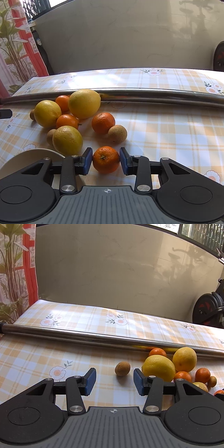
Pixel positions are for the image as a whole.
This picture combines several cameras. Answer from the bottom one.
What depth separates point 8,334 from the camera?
10.46 inches

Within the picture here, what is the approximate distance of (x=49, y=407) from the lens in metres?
0.056

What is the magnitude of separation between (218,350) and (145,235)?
4.025ft

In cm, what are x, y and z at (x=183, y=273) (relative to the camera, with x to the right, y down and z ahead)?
(79.2, -70.2, 114.6)

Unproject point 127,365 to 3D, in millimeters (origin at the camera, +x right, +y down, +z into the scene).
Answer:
(27, 53, 225)

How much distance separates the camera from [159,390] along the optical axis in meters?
0.078

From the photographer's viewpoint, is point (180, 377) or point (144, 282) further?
point (144, 282)

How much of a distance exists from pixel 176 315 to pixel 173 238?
0.954 m

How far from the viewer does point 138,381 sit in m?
0.115

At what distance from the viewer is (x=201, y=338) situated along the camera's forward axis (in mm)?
378

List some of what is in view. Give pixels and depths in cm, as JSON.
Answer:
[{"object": "exercise bike", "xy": [209, 308], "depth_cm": 100.7}, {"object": "small brown fruit", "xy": [122, 368], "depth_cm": 22.2}]

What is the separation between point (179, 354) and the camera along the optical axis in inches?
9.31

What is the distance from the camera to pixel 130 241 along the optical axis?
100.8cm

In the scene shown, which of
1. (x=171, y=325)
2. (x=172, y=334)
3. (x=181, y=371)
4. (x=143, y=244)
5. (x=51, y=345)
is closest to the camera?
(x=181, y=371)

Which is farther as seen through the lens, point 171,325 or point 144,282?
point 144,282

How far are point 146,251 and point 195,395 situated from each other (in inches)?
53.79

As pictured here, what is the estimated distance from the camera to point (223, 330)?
1.581 feet

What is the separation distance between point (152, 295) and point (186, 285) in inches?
17.80
